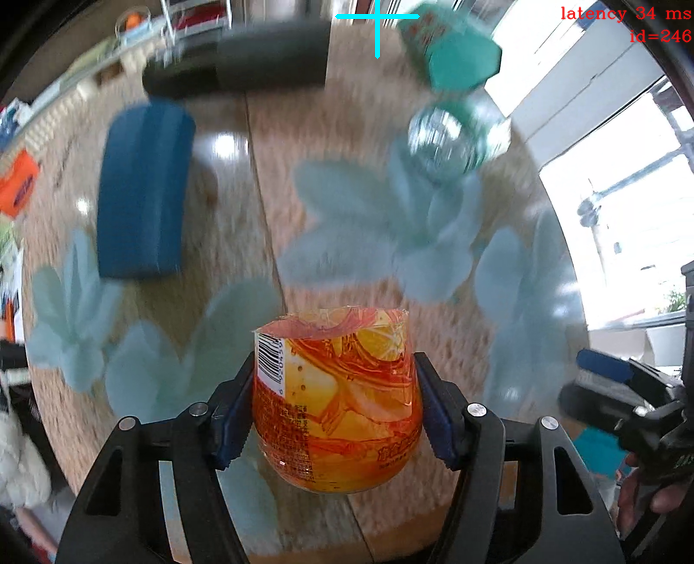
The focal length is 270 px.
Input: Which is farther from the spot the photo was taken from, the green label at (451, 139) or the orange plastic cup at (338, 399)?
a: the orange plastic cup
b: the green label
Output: b: the green label
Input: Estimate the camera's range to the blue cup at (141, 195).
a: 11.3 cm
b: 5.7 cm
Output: a: 11.3 cm
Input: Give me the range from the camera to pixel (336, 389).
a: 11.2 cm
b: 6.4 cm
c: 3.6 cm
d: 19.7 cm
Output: b: 6.4 cm
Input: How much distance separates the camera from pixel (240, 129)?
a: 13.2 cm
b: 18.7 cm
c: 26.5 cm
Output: b: 18.7 cm
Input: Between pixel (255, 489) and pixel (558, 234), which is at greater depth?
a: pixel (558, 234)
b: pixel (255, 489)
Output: a: pixel (558, 234)
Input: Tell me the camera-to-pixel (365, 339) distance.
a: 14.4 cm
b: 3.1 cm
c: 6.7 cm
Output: c: 6.7 cm
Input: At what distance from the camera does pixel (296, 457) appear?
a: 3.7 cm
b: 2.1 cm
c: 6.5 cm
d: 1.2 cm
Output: c: 6.5 cm
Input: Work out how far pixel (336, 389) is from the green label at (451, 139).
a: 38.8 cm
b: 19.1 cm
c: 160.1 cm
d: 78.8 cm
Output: b: 19.1 cm
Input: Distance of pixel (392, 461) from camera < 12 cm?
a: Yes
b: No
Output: a: Yes
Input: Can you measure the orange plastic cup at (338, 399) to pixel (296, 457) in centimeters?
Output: 2.4 cm.
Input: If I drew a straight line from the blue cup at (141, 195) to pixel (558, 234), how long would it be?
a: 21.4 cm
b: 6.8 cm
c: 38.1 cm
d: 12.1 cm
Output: c: 38.1 cm
